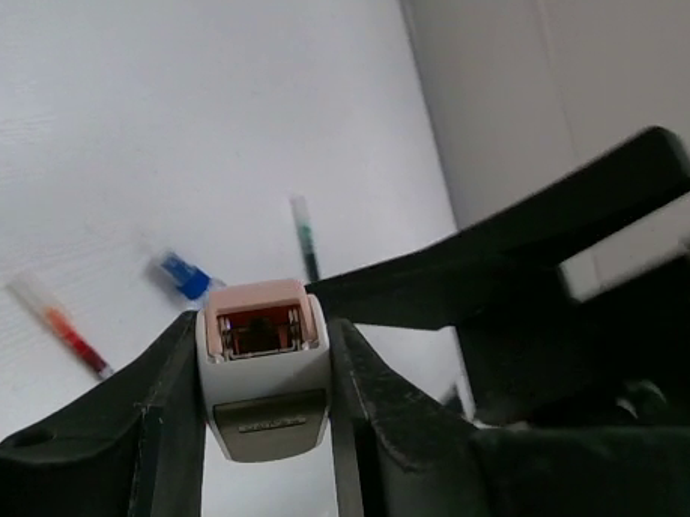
Operator: Could you check which is nearer to the camera, pixel x=148, y=385 or the green pen at x=304, y=238?
Robot: pixel x=148, y=385
Operator: Tell which is farther away: the bottle at x=181, y=275 or pixel x=567, y=215.
Robot: bottle at x=181, y=275
Operator: In this picture, how far from the camera is pixel x=430, y=251, in centimeters?
Robot: 17.9
Operator: Pixel x=71, y=295 and pixel x=678, y=229: how much farther off is the second one, in centimeters?
Robot: 38.8
